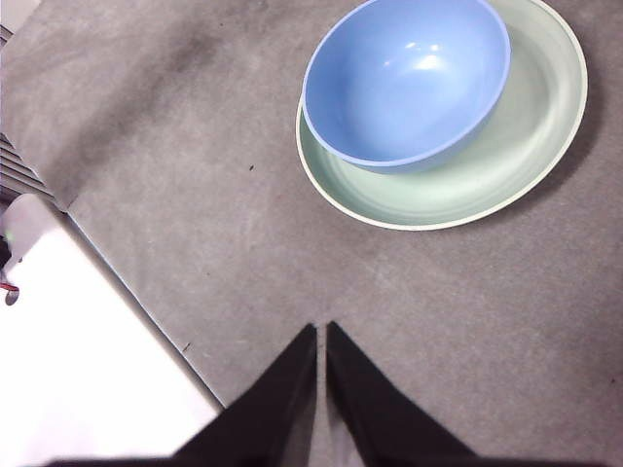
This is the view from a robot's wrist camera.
How far is the green plate at pixel column 506, row 165 from where the picture was taken?
a: 18.2 inches
b: 11.6 inches
c: 28.6 inches
-> b: 11.6 inches
Guess how far point column 277, row 393 is from the lens.
a: 14.8 inches
b: 3.3 inches
c: 7.0 inches
-> b: 3.3 inches
What's the depth of the white block at pixel column 88, row 360 in this frame?
a: 24.9 inches
b: 41.5 inches
c: 15.0 inches
-> c: 15.0 inches
